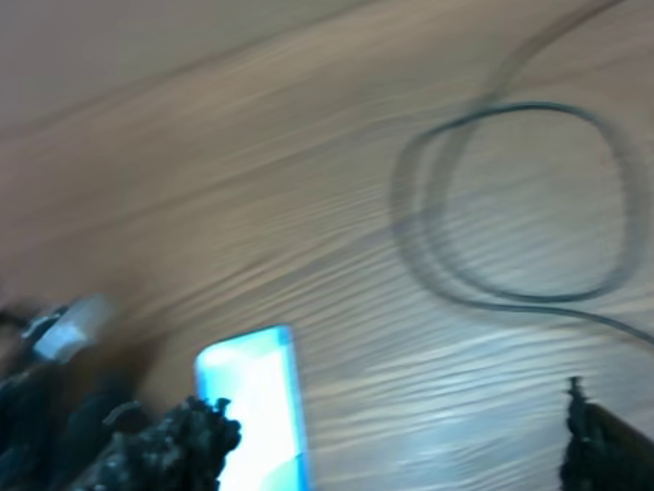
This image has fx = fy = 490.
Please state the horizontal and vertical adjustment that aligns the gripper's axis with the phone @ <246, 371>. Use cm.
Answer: 13 cm to the left; 18 cm down
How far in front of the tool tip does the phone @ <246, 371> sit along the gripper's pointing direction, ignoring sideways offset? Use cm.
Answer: 24 cm
